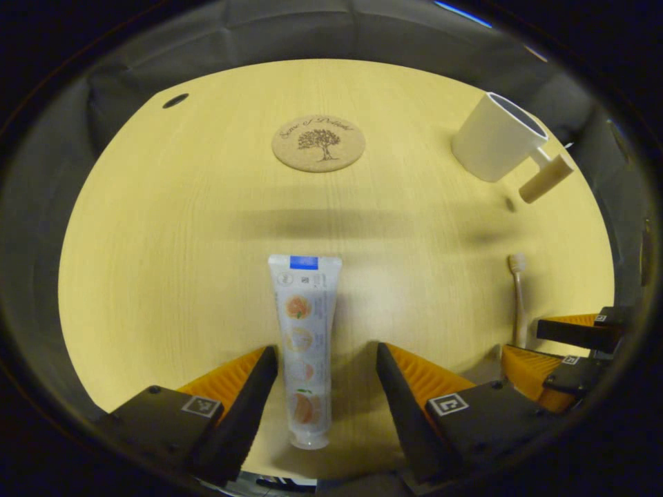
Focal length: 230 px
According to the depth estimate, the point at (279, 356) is 15.1 centimeters from the camera.
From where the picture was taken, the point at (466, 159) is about 21.1 centimeters away.
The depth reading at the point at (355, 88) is 26.9 centimeters.
